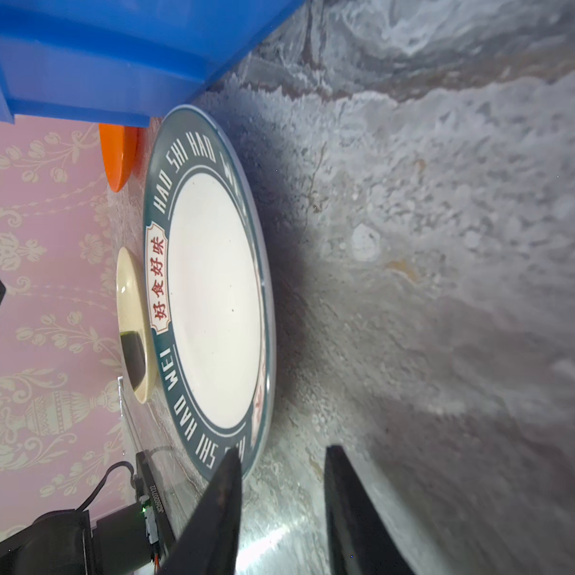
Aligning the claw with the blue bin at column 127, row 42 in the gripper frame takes 53 millimetres to the left and 107 millimetres up.
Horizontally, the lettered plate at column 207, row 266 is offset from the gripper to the left.
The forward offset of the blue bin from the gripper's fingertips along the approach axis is 78 millimetres.
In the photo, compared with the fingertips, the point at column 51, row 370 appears higher.
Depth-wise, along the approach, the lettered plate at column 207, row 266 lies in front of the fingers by 102 millimetres.
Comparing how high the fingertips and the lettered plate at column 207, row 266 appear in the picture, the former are lower.
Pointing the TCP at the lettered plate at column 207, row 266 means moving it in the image up.
